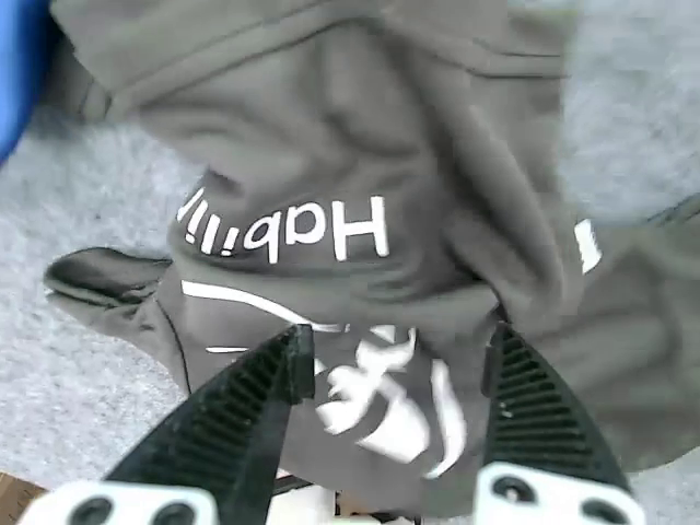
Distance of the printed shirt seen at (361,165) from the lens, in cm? around 15.2 centimetres
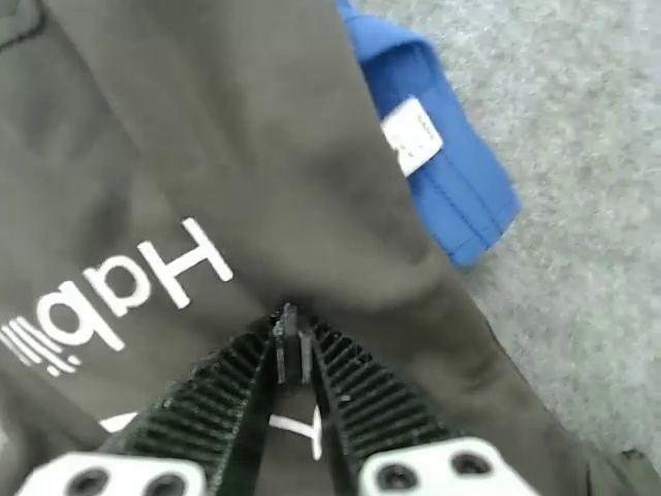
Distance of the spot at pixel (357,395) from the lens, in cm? around 9.4 centimetres
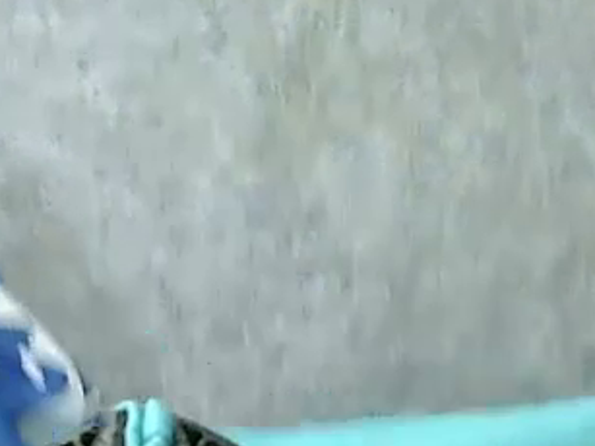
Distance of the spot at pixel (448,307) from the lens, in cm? around 24.0 centimetres
